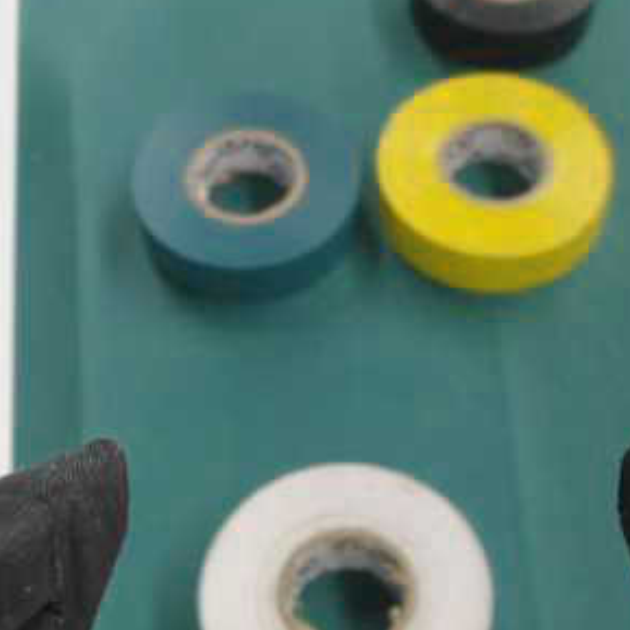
<question>Looking at the picture, what's the actual width of the teal tape roll at (x=256, y=247)? No need to be exact.</question>
<answer>3 in</answer>
<question>How about the yellow roll at (x=469, y=240), does it exceed 1.3 in across?</question>
<answer>yes</answer>
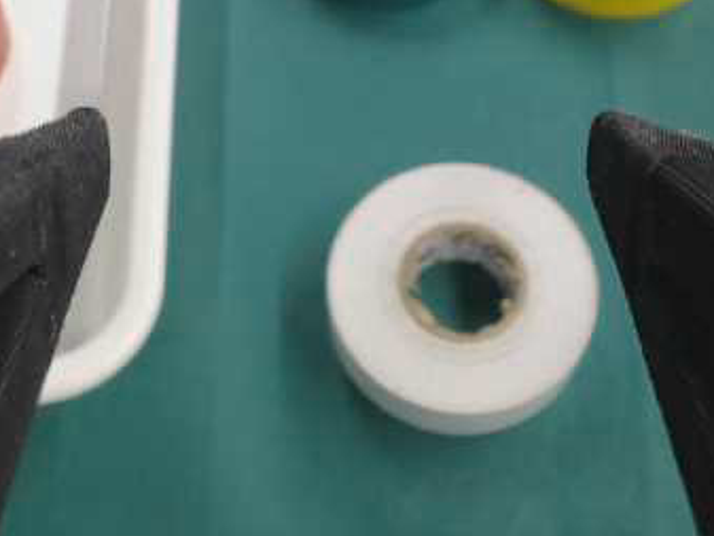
<question>Looking at the picture, what's the actual width of the white roll? No need to be exact.</question>
<answer>3 in</answer>
